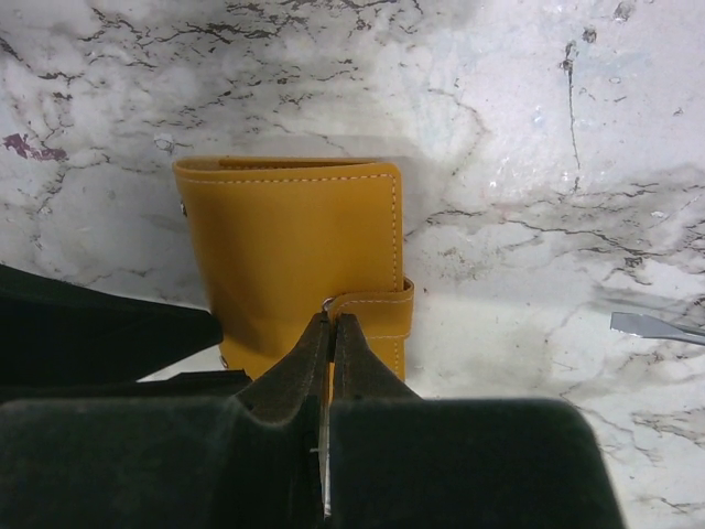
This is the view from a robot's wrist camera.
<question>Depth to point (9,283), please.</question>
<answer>It's 12.2 cm away.</answer>
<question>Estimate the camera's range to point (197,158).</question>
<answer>That's 15.2 cm.</answer>
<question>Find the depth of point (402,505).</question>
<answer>Looks like 2.9 cm.</answer>
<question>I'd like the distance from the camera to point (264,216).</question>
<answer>Depth: 14.2 cm.</answer>
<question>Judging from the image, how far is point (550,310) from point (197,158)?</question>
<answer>About 14.1 cm, straight-line.</answer>
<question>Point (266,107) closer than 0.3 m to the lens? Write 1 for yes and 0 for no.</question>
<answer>1</answer>
